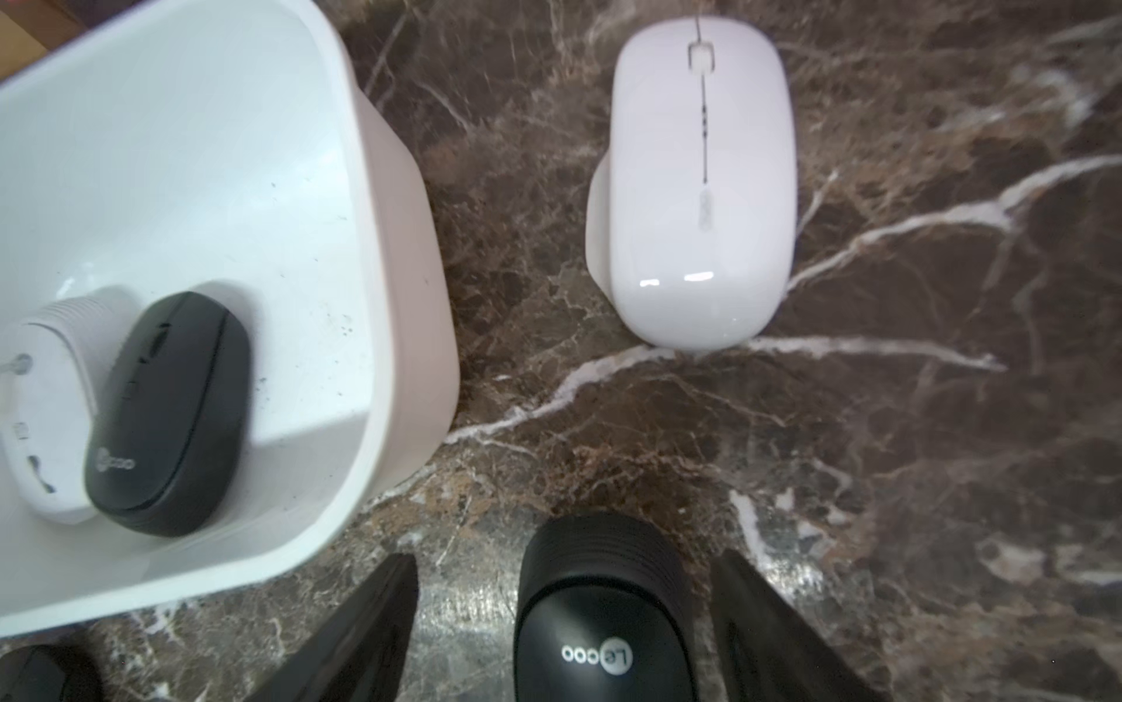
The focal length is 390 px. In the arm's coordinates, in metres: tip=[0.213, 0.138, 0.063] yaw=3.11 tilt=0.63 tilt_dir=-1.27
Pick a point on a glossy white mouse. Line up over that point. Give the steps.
Glossy white mouse: at (698, 182)
Going straight down, the gripper lands at: (583, 531)
Offset right in the picture ≈ 0.038 m
Offset up in the picture ≈ 0.100 m
Picture right, in the arm's axes = (cos(yaw), sin(yaw)) = (cos(3.11), sin(3.11)) = (-1.000, 0.032)
Picture up, in the arm's axes = (-sin(yaw), cos(yaw)) = (-0.032, -1.000)
Move = offset right × picture right + offset up × picture up = 0.038 × (-1.000, 0.032) + 0.100 × (-0.032, -1.000) = (-0.041, -0.099) m
Goal = tip + move = (0.213, 0.138) + (-0.041, -0.099) = (0.172, 0.039) m
Length of the move = √((-0.041)² + (-0.099)²) = 0.107 m
Lined up already (within 0.02 m)? 0.107 ≥ 0.02, so no
